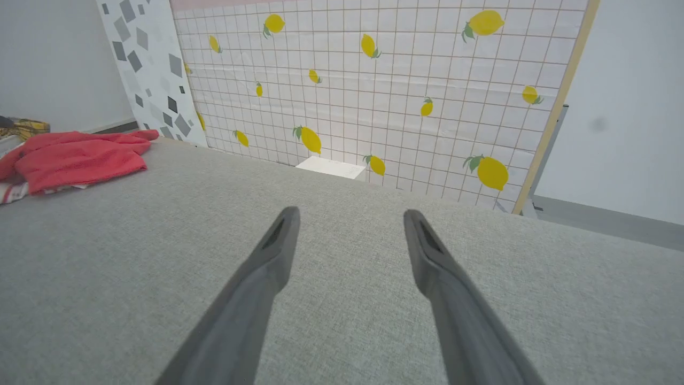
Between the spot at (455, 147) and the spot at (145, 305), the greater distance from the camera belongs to the spot at (455, 147).
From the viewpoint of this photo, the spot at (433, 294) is 7.8 cm away.
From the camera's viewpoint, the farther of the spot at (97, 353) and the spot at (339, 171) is the spot at (339, 171).
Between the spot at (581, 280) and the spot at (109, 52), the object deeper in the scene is the spot at (109, 52).
